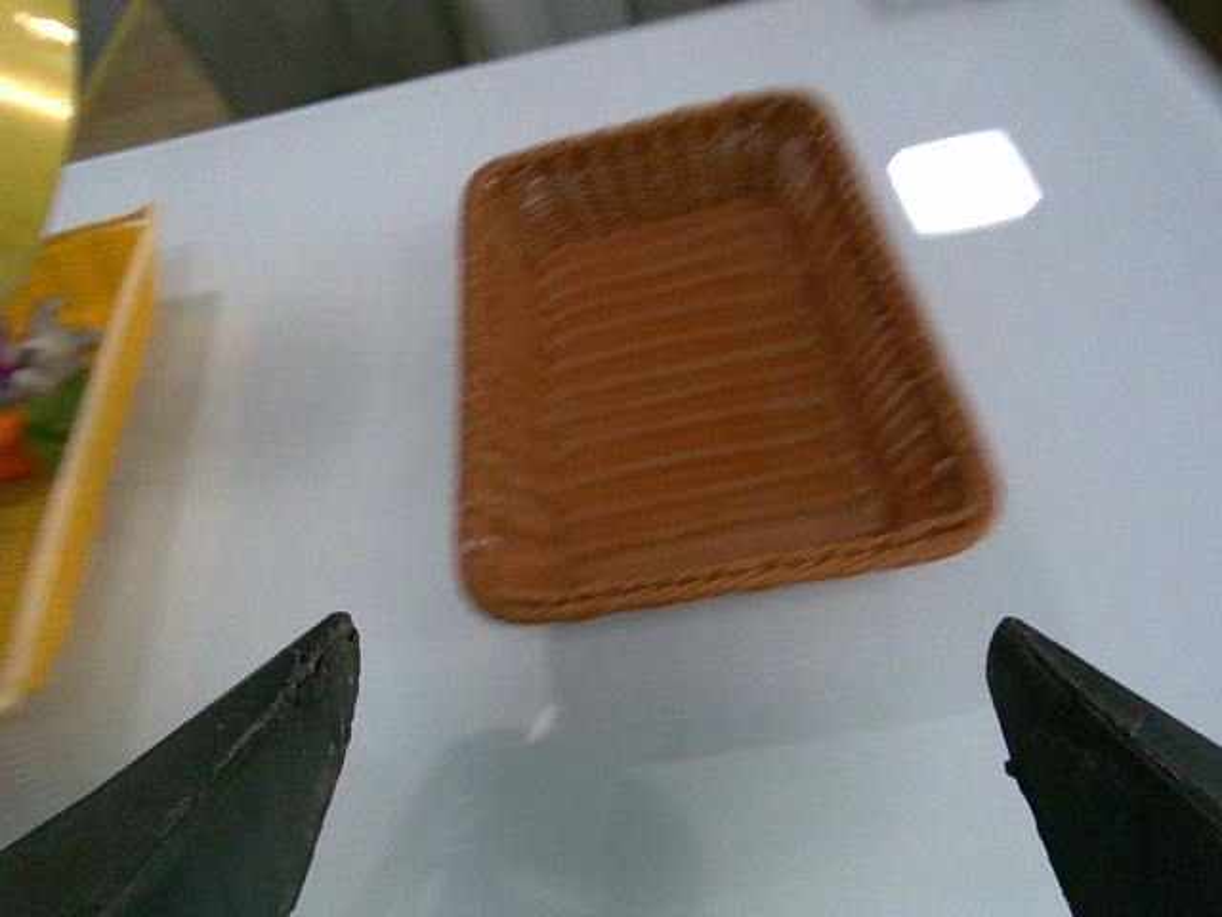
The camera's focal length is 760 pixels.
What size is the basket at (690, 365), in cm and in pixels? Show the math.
True size ~ 24.2 cm
Opposite edges: (461, 390), (921, 316)
Size in pixels = sqrt((921 - 461)**2 + (390 - 316)**2) = 466 px
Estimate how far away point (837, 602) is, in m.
0.377
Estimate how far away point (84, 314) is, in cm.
59.4
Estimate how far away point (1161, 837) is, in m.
0.071
